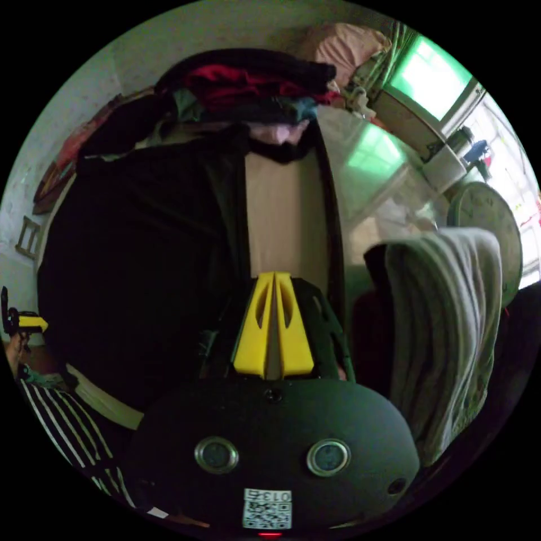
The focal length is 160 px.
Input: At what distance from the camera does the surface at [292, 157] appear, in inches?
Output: 10.9 inches.
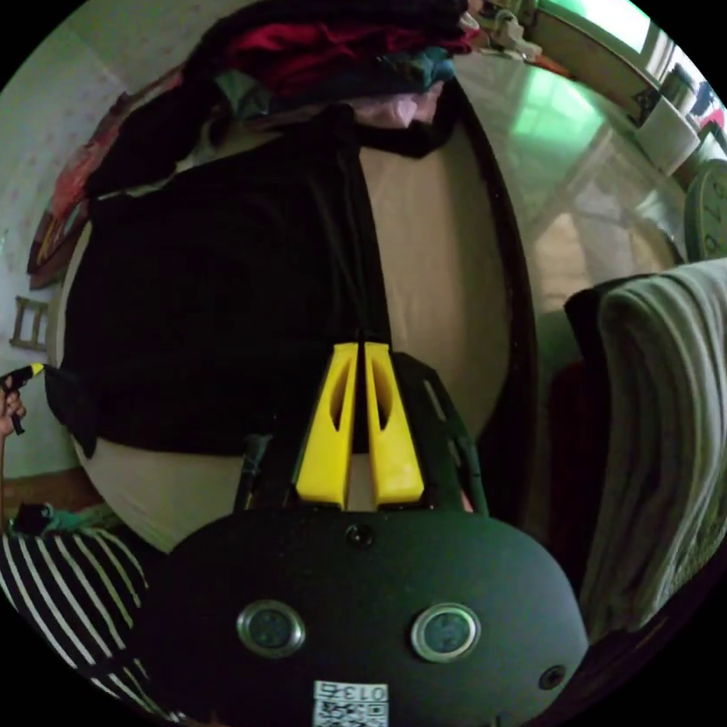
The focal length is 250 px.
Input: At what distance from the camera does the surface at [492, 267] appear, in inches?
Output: 9.1 inches.
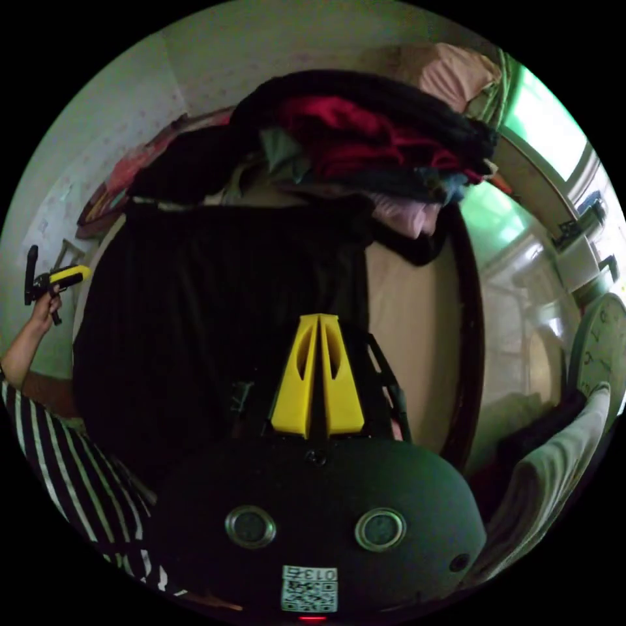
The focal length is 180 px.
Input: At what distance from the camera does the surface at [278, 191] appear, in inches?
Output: 12.2 inches.
